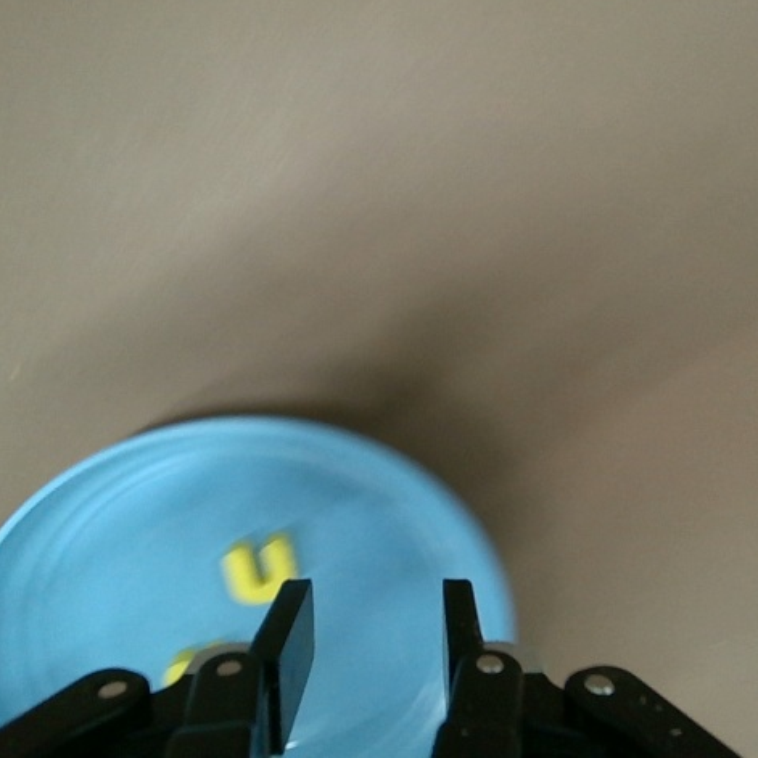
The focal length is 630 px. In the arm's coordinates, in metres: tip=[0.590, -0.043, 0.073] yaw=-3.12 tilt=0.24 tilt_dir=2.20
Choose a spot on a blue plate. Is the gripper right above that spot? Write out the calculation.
Blue plate: at (150, 556)
Spot straight below the gripper: (361, 496)
Offset right in the picture: about -0.077 m
Offset up in the picture: about -0.018 m
Picture right, in the arm's axes = (cos(yaw), sin(yaw)) = (cos(-3.12), sin(-3.12)) = (-1.000, -0.022)
Picture up, in the arm's axes = (-sin(yaw), cos(yaw)) = (0.022, -1.000)
Move = offset right * picture right + offset up * picture up = -0.077 * (-1.000, -0.022) + (-0.018) * (0.022, -1.000) = (0.077, 0.020) m
Goal = tip + move = (0.590, -0.043) + (0.077, 0.020) = (0.667, -0.023) m
Distance to move = sqrt(0.077^2 + 0.020^2) = 0.080 m
Lined up (within 0.02 m)? 0.080 >= 0.02, so no
